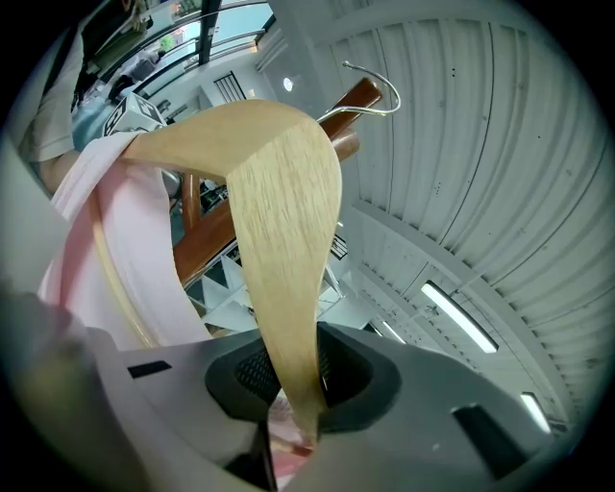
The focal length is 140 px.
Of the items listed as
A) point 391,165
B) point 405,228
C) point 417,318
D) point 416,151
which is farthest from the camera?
point 417,318

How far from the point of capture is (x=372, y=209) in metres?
1.84

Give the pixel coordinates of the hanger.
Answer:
[289, 222]

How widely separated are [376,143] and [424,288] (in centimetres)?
166.0

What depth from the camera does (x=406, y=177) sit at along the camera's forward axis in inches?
46.08

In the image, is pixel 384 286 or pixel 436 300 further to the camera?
pixel 384 286

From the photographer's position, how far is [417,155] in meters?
0.93

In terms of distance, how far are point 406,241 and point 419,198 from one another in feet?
1.69

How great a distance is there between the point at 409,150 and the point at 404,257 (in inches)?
61.01

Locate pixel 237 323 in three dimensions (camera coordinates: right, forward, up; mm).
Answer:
(-809, 1480, -884)

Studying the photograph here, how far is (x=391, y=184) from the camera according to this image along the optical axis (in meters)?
1.39

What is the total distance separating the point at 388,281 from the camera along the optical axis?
9.717 ft

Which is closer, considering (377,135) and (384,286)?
(377,135)

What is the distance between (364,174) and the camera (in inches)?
63.71

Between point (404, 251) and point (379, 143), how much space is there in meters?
1.50

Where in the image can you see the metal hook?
(398,98)

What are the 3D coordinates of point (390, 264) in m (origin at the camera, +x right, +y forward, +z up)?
(1.535, 2.469, -0.325)

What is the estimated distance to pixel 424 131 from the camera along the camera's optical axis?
74.3cm

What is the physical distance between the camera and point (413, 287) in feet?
7.33

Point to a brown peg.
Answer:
(351, 101)
